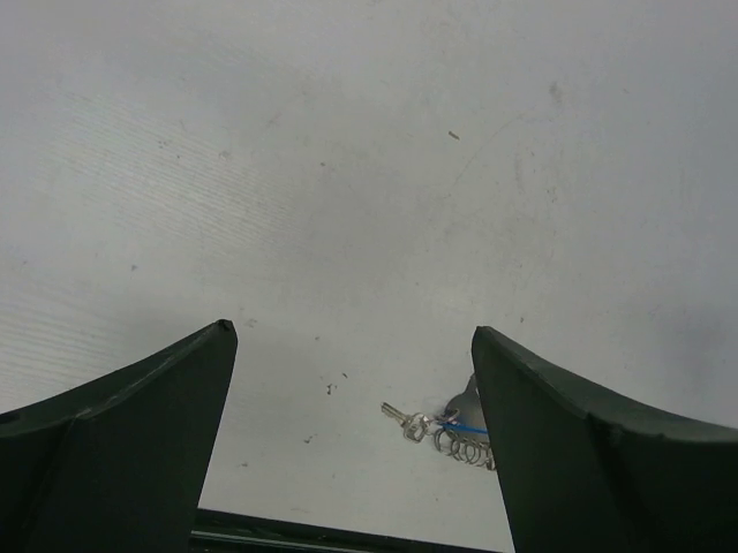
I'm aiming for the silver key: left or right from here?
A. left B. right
B.
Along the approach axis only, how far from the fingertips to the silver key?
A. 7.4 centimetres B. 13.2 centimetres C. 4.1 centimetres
A.
